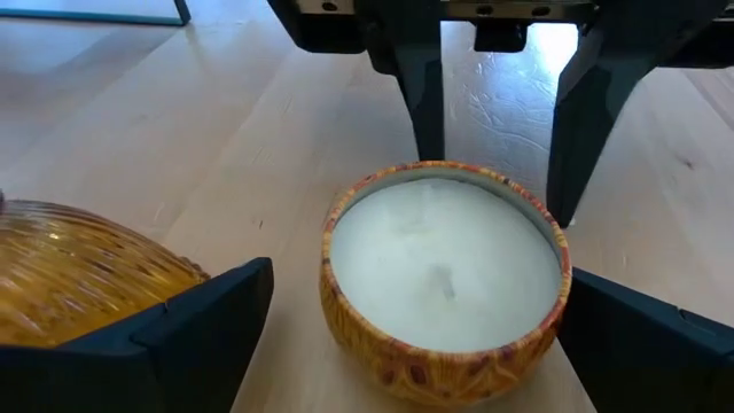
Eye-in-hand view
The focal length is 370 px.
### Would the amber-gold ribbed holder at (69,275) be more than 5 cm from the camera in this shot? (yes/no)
Yes.

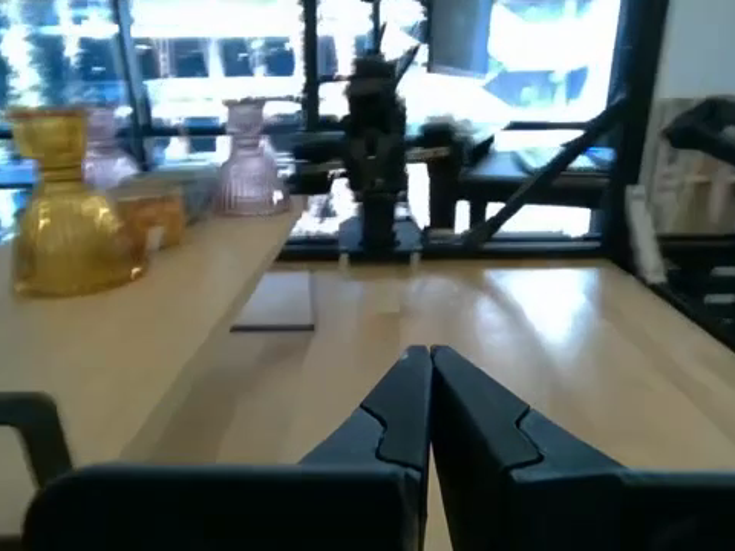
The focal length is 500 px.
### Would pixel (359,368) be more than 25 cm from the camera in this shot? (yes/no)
Yes.

